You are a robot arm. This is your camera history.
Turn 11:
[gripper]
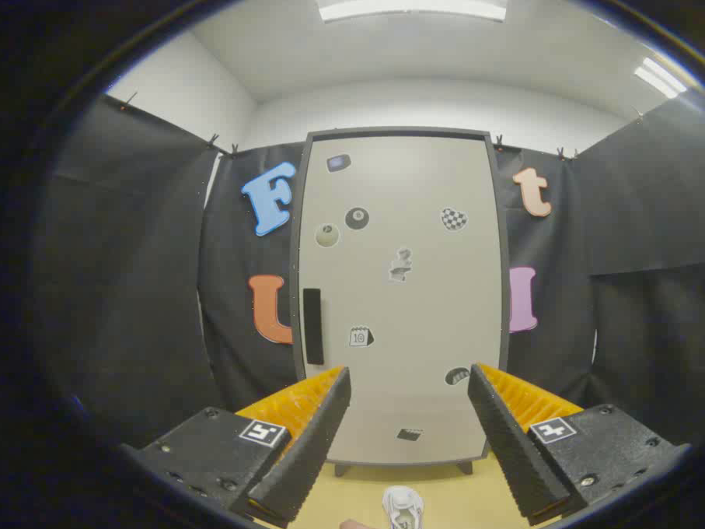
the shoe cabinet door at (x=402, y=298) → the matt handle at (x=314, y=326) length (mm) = 171
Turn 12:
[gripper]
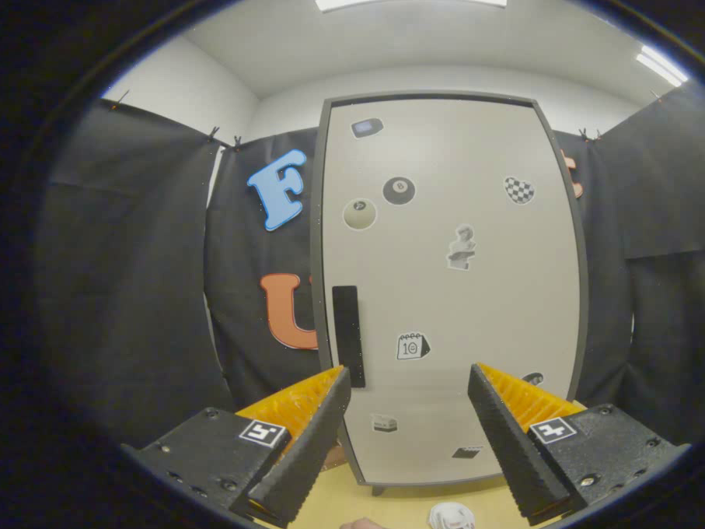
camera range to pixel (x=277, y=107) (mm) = 1454
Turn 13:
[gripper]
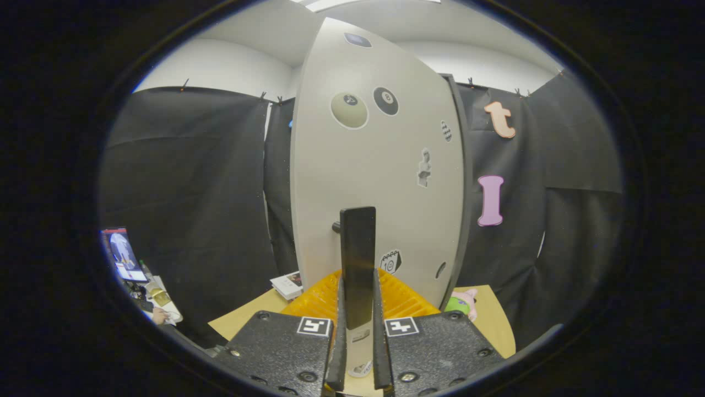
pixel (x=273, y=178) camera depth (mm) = 798
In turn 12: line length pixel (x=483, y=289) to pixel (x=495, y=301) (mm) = 27
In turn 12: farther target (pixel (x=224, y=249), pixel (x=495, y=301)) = pixel (x=224, y=249)
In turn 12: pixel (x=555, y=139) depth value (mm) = 269
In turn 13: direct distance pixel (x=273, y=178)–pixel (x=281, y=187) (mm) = 75
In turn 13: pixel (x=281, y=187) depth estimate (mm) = 794
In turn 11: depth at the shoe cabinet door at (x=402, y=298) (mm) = 427
